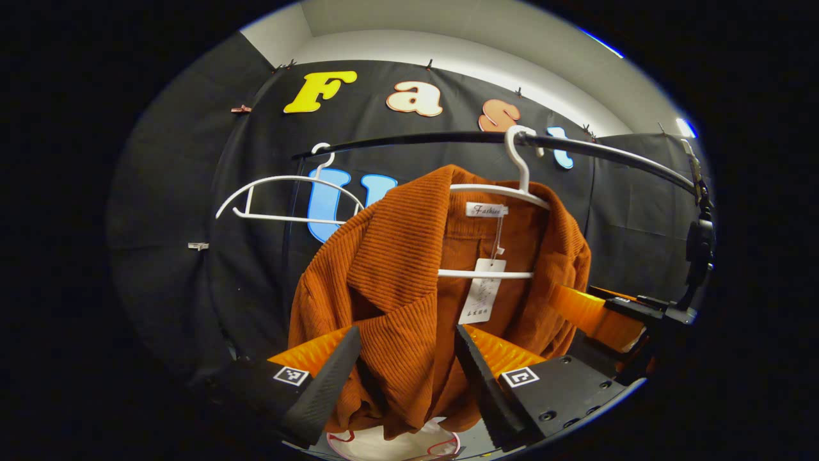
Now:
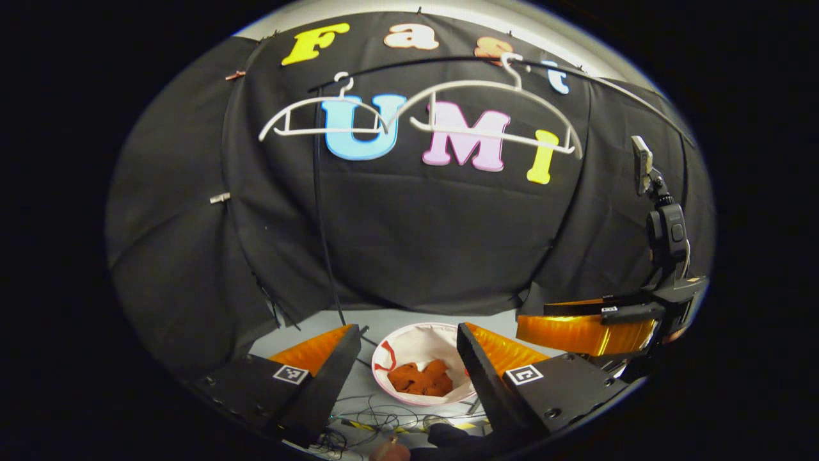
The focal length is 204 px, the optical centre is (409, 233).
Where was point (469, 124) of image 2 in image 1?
hidden
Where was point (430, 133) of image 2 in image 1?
hidden
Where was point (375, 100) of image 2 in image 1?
[364, 180]
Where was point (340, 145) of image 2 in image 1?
[320, 224]
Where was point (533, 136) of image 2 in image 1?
hidden
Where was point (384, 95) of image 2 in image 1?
[374, 176]
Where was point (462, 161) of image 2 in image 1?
hidden
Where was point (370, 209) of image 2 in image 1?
hidden
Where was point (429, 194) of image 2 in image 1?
hidden
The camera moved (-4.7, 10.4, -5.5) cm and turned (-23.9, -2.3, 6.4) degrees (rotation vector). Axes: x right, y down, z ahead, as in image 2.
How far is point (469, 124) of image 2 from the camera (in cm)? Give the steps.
Same point in image 1: hidden, so can't triangulate
Depth: about 65.8 cm
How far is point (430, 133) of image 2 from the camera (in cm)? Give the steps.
Same point in image 1: hidden, so can't triangulate
Depth: about 67.8 cm
